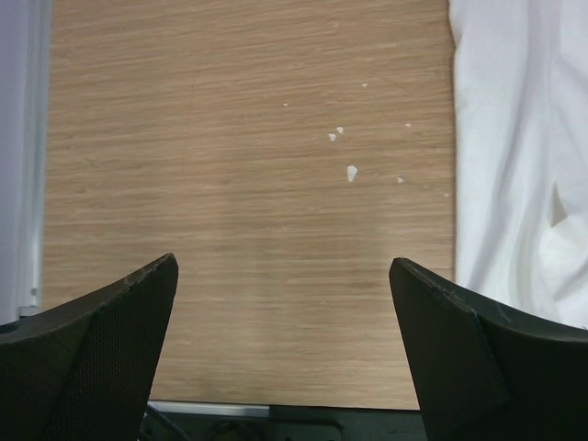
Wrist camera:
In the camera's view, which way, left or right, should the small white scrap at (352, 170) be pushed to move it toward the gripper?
left
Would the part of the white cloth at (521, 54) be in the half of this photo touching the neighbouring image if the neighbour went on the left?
no
